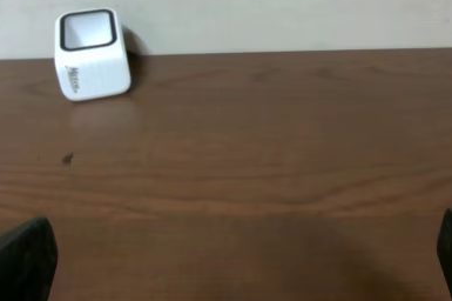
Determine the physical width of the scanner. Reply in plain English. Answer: 8.7 cm, roughly.
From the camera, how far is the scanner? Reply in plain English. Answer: Depth: 47.6 cm.
